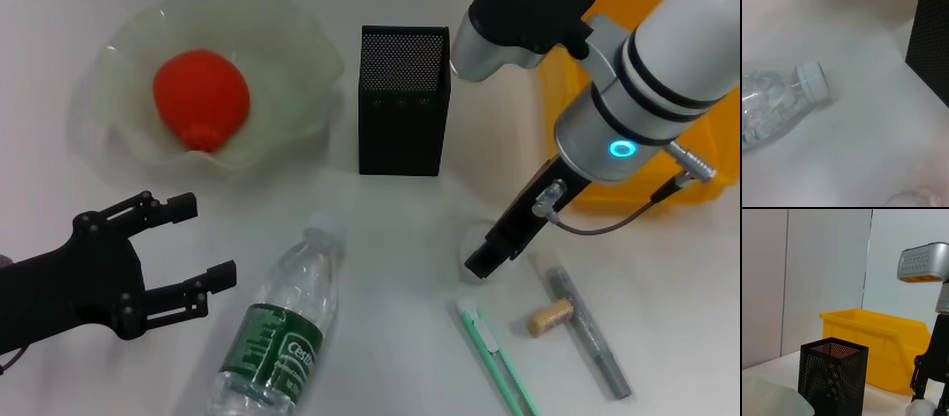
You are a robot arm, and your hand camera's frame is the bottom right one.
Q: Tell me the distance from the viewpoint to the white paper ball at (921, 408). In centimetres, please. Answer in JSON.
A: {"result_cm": 36.7}
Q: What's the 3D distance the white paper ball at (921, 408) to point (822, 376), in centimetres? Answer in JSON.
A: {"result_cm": 14.5}
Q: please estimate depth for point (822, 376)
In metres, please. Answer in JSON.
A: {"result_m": 0.352}
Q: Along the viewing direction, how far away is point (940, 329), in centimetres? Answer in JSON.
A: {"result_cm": 36.0}
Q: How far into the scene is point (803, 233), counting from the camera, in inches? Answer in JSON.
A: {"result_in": 24.4}
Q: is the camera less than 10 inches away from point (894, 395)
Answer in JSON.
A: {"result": false}
